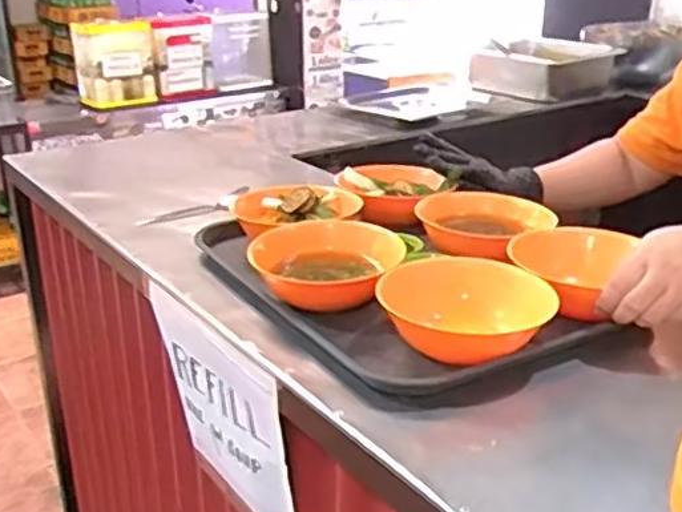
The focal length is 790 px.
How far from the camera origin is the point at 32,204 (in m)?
1.263

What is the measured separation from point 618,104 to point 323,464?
1.408m

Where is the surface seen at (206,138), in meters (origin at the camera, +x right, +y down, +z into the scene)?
(-0.230, -0.201, 1.349)

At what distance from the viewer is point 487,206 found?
93.0 centimetres

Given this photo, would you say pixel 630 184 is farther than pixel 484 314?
Yes

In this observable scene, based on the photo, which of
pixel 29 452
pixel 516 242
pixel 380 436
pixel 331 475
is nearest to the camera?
pixel 380 436

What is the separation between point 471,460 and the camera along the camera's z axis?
566mm

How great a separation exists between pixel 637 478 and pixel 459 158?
1.782ft

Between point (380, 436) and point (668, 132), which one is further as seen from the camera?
point (668, 132)

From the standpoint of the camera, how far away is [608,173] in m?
1.123

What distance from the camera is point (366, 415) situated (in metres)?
0.625

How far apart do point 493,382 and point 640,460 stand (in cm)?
13.1

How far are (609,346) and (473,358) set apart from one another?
147mm

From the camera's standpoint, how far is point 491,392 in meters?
0.645

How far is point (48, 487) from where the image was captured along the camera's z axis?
2117 millimetres

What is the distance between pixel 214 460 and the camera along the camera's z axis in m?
0.901

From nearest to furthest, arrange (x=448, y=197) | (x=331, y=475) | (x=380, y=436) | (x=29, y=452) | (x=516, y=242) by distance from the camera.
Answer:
(x=380, y=436)
(x=331, y=475)
(x=516, y=242)
(x=448, y=197)
(x=29, y=452)

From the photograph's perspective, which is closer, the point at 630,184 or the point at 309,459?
the point at 309,459

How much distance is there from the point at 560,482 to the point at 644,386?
163mm

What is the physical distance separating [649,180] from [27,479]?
181.3 cm

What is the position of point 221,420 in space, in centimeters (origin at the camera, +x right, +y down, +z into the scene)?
(-12.6, 17.4, 82.9)

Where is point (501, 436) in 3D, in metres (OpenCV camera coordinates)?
(0.122, 0.137, 0.598)

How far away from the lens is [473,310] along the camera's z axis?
0.725 meters
